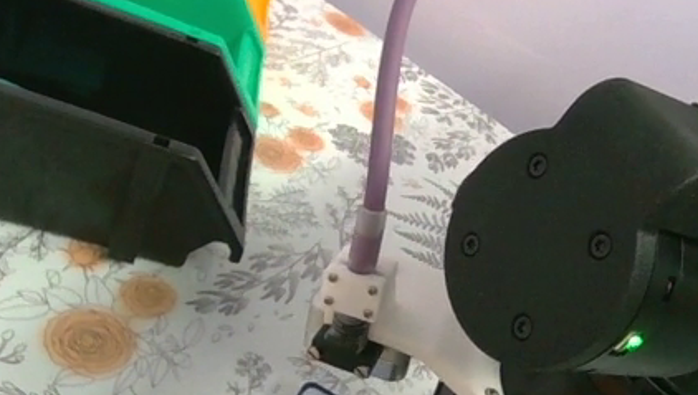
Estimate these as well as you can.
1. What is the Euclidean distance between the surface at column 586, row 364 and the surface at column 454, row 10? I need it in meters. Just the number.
0.691
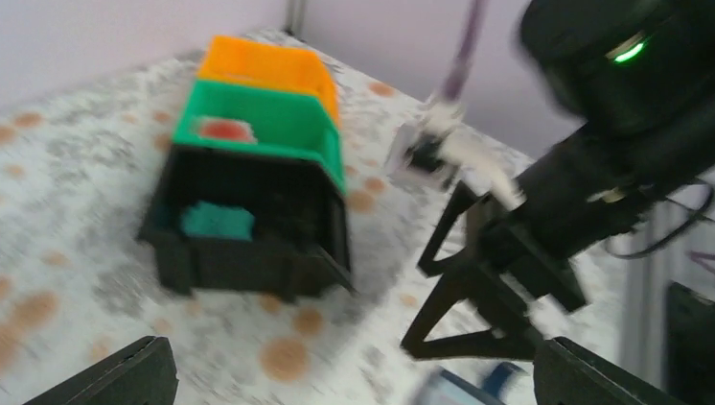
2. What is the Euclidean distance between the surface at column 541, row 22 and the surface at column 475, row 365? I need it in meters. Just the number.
0.302
